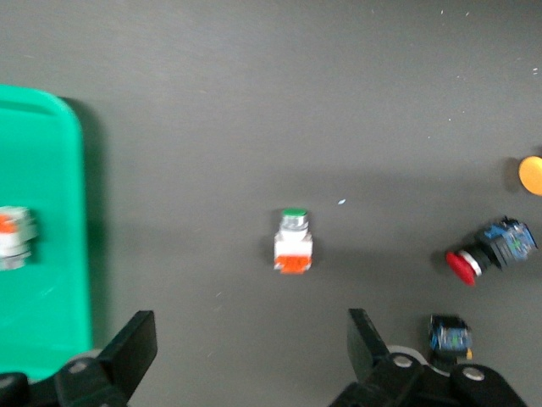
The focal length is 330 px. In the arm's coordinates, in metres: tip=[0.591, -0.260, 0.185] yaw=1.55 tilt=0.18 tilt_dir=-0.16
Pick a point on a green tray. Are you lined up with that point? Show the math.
Green tray: pixel (46, 326)
Going straight down, the gripper lands at: (268, 217)
Offset right in the picture ≈ -0.273 m
Offset up in the picture ≈ -0.135 m
Picture right, in the arm's axes = (cos(yaw), sin(yaw)) = (cos(1.55), sin(1.55)) = (0.021, 1.000)
Picture up, in the arm's axes = (-sin(yaw), cos(yaw)) = (-1.000, 0.021)
Move = offset right × picture right + offset up × picture up = -0.273 × (0.021, 1.000) + (-0.135) × (-1.000, 0.021) = (0.129, -0.276) m
Target = tip + move = (0.591, -0.260) + (0.129, -0.276) = (0.720, -0.536) m
Distance to move = √(0.129² + (-0.276)²) = 0.305 m
Lined up (within 0.02 m)? 0.305 ≥ 0.02, so no
